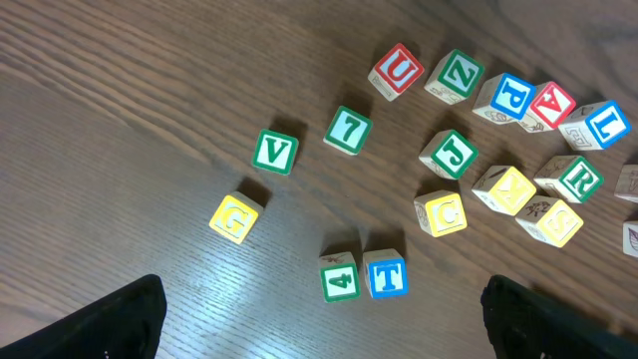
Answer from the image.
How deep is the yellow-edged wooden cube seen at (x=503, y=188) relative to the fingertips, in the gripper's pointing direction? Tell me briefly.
16.3 centimetres ahead.

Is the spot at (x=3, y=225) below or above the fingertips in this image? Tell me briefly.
In the image, the spot at (x=3, y=225) is above the fingertips.

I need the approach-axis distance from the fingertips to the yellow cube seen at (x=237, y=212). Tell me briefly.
About 14.9 centimetres.

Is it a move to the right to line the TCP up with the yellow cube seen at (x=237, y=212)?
no

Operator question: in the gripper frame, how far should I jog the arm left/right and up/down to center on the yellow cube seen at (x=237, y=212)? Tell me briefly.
Move 6.6 centimetres left and 6.5 centimetres down.

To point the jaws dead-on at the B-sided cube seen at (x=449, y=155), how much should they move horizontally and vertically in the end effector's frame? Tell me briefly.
Move the gripper 10.3 centimetres right and 2.4 centimetres down.

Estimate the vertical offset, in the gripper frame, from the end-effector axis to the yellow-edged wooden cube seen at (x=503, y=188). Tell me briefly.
Move the gripper 5.0 centimetres down.

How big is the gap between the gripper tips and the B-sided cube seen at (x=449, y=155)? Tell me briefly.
Around 20.2 centimetres to the B-sided cube seen at (x=449, y=155).

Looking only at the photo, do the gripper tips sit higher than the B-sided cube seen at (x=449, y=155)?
No.

